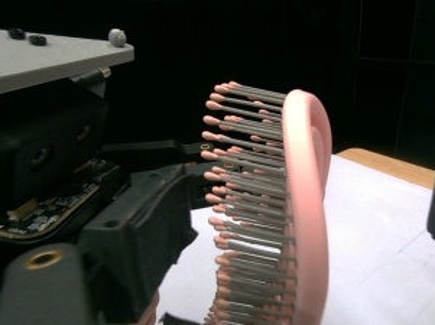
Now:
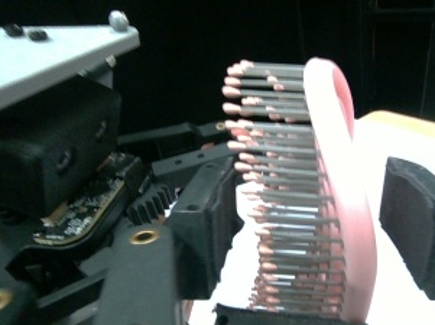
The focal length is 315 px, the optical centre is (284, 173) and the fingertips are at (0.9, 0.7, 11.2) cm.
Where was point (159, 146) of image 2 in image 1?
[142, 158]
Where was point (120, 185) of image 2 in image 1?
[94, 190]
